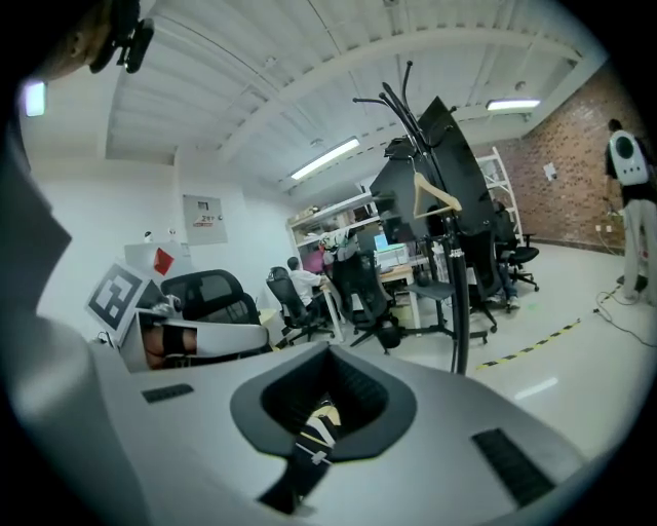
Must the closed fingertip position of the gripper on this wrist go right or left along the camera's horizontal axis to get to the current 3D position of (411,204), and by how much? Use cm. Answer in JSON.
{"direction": "right", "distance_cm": 63.3}

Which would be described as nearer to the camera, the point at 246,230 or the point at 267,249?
the point at 246,230

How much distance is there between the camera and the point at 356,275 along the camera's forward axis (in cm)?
137.5

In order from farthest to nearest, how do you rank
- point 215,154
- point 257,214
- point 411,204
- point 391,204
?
point 257,214 > point 215,154 > point 391,204 > point 411,204

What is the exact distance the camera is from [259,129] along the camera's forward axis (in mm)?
1425

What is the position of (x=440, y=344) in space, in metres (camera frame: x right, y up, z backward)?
(1.050, -0.776, -1.131)

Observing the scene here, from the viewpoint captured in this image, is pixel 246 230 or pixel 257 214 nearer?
pixel 246 230

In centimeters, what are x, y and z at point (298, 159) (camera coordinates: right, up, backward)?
(-52.9, 187.0, -255.5)

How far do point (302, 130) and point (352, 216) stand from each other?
1723 mm

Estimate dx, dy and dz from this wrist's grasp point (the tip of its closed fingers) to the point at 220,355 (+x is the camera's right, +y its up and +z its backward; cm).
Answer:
(-9.2, -3.6, -0.8)

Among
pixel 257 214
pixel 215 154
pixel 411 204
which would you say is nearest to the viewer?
pixel 411 204

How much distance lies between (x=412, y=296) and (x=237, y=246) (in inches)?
81.03

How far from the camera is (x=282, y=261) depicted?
103.66 inches

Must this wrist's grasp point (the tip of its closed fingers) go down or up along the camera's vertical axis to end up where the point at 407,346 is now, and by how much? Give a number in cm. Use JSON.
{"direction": "down", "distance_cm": 79.9}

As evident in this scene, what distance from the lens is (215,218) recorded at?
5.120 feet

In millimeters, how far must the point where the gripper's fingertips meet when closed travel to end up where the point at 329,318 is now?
2519

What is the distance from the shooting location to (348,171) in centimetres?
294.6

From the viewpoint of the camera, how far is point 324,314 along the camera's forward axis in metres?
2.467

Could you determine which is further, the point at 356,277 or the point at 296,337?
the point at 296,337

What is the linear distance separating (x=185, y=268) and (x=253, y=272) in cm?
99.9

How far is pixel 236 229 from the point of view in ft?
5.964

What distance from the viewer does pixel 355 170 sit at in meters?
2.889

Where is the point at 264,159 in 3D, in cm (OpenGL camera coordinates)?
(-105.0, 169.7, -223.7)

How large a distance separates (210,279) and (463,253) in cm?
95.8

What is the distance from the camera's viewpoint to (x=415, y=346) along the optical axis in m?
1.262

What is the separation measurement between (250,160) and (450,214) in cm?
281.5

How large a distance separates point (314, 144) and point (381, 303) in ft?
6.605
